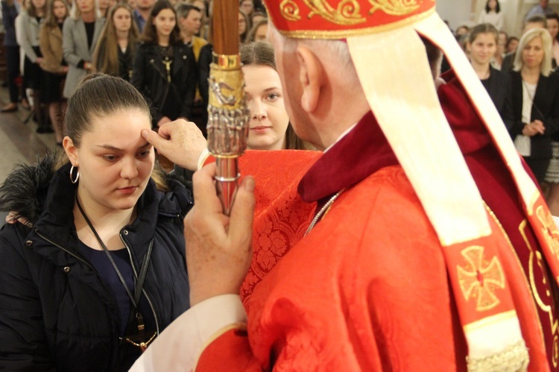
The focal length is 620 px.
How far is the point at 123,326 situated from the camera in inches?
82.6

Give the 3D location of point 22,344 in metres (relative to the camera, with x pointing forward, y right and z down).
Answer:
(1.95, -0.81, 0.50)

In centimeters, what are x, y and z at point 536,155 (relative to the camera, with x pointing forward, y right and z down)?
(517, 215, -26)

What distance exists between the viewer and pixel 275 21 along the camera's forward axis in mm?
1268

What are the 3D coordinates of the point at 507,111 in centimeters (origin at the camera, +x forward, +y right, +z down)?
(513, 189, -62)

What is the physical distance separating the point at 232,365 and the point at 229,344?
5 centimetres

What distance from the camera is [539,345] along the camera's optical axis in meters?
1.15

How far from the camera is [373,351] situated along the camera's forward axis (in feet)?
3.56

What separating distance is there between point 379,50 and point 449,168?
0.26 m

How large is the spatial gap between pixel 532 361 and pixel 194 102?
5.09 metres

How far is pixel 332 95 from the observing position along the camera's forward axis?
48.2 inches

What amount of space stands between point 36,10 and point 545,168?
6.30 metres

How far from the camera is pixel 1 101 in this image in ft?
32.6

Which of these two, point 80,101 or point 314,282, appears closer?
point 314,282

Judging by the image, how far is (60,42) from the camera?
7.27m

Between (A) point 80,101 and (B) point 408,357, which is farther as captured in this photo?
(A) point 80,101

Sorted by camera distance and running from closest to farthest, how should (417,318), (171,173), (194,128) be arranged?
(417,318) < (194,128) < (171,173)

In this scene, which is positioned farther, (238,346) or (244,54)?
(244,54)

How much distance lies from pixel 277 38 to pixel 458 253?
0.57 meters

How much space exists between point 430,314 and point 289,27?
61 centimetres

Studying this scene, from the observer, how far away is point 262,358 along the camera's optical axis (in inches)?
46.6

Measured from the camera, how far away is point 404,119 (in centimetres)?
112

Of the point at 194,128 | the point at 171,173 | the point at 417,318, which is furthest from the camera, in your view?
the point at 171,173
